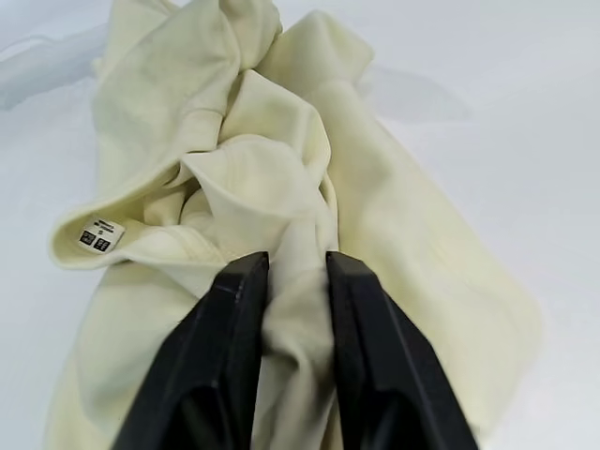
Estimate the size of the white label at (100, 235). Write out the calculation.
Actual size ≈ 1.4 cm
Edge pixels: (93, 251), (108, 221)
Size in pixels = sqrt((108 - 93)^2 + (251 - 221)^2) = 34 px
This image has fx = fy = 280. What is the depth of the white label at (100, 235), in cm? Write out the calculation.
Depth = focal length * actual size / size in pixels = 280 * 1.4 / 34 = 11.5 cm
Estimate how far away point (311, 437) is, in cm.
6.8
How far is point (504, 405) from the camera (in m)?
0.092
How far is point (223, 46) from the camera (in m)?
0.128
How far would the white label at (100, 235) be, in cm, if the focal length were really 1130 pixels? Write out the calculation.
Depth = focal length * actual size / size in pixels = 1130 * 1.4 / 34 = 46.5 cm
